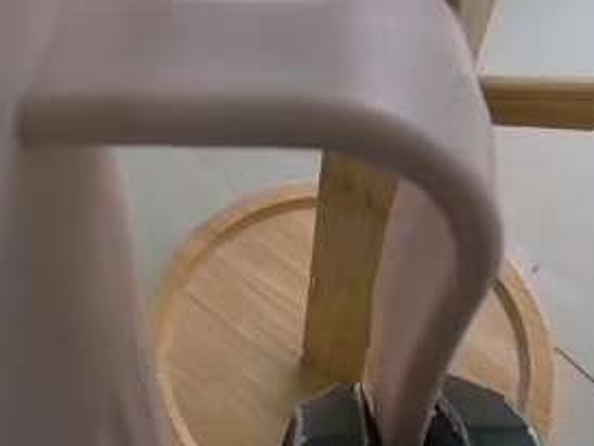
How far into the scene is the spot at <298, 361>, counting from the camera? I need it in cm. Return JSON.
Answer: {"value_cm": 25.0}
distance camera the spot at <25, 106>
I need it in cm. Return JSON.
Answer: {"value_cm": 6.2}
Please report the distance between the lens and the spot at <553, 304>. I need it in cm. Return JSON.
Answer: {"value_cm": 27.8}
